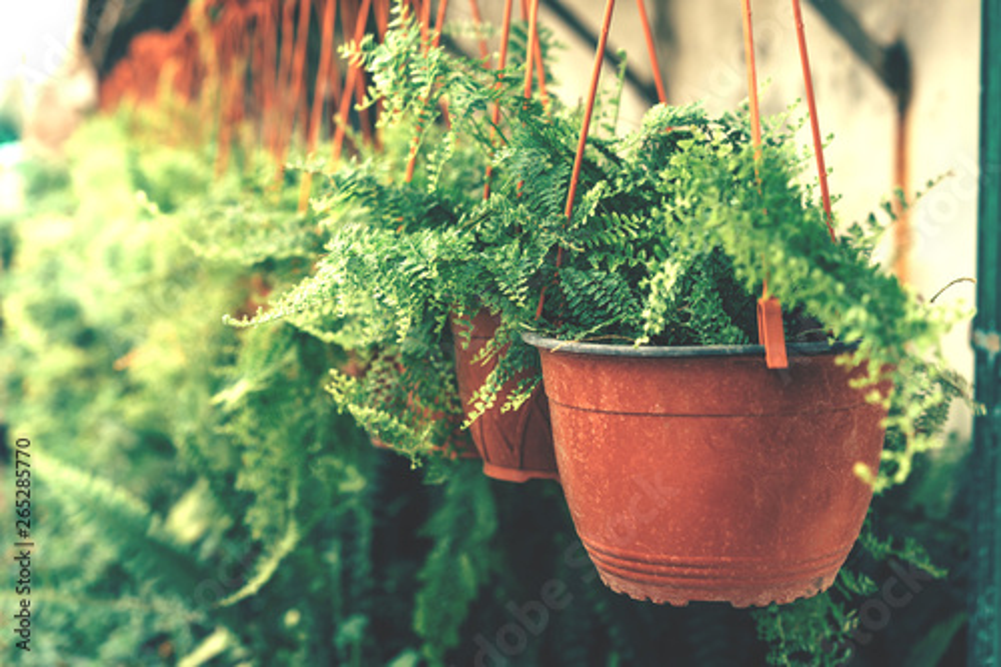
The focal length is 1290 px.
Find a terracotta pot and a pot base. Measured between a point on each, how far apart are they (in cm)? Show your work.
Terracotta pot: pixel (709, 467), depth ~ 87.9 cm
Pot base: pixel (715, 579), depth ~ 89.7 cm
Gap in the image plane ~ 8.0 cm
Depth gap = 89.7 - 87.9 = 1.8 cm
Straight-line distance = sqrt(gap in the image plane**2 + depth gap**2) = sqrt(8.0**2 + 1.8**2) = 8.2 cm
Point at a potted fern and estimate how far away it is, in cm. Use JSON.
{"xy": [697, 355], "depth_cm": 85.7}
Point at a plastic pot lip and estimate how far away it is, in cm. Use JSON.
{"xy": [677, 349], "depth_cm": 85.7}
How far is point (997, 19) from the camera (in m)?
1.199
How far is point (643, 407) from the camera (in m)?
0.892
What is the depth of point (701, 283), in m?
0.898
